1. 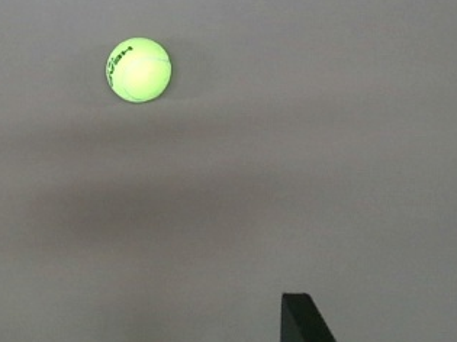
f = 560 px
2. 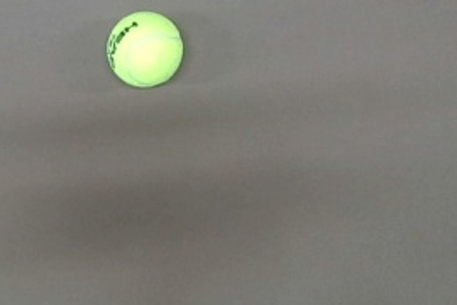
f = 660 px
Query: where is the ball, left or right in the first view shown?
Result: left
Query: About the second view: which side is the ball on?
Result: left
